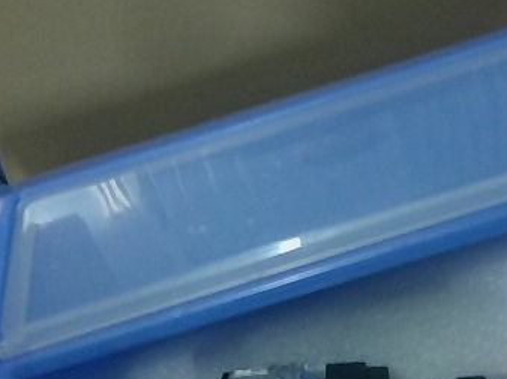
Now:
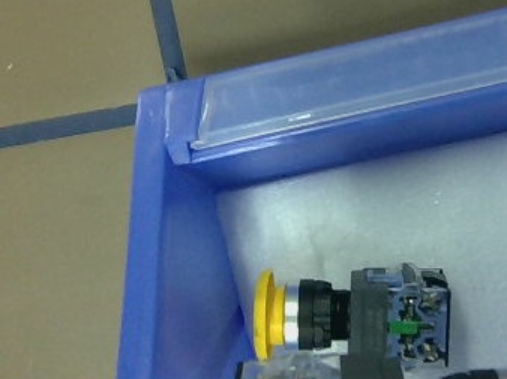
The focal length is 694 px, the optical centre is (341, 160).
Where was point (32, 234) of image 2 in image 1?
out of view
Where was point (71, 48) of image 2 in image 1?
out of view
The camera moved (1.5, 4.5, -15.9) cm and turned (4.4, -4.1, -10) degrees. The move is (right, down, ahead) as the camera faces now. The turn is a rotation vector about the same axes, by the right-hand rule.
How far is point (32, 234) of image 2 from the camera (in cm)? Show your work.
Same point in image 1: out of view, so can't triangulate
Depth by eye: about 36.4 cm
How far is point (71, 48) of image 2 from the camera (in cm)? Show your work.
Same point in image 1: out of view, so can't triangulate
Depth by eye: about 35.1 cm
